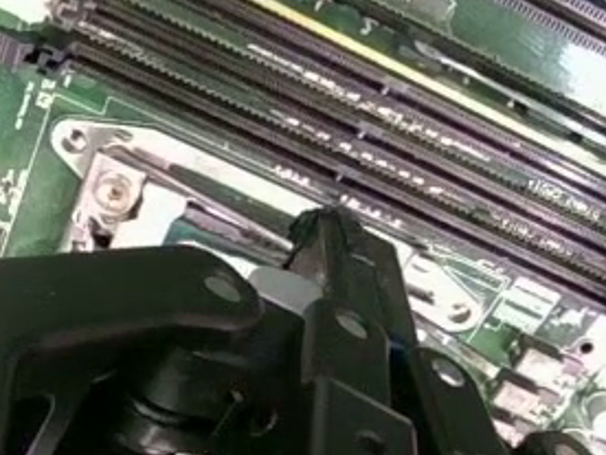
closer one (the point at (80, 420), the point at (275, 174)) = point at (80, 420)
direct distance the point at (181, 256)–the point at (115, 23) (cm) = 7
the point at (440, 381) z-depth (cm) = 12
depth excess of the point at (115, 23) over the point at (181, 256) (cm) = 6
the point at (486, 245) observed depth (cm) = 19
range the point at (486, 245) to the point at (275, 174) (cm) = 5
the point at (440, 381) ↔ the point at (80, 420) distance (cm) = 5
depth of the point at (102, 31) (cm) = 18
